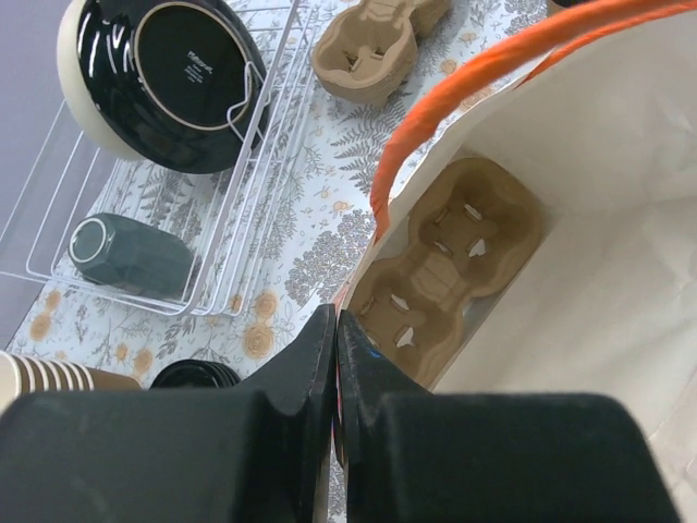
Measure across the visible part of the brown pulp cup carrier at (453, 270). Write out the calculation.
Physical size ≈ 8.1 cm
Opposite edges: (408, 237), (487, 295)
Size in pixels = √((487 - 408)² + (295 - 237)²) = 98 px
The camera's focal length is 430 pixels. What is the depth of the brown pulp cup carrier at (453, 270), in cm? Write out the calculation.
Distance = focal length · physical size / size in pixels = 430 · 8.1 / 98 = 35.5 cm
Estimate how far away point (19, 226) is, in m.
0.585
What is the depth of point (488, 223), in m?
0.367
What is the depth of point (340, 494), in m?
0.065
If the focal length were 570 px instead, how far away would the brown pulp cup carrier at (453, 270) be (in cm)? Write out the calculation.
Distance = focal length · physical size / size in pixels = 570 · 8.1 / 98 = 47.1 cm
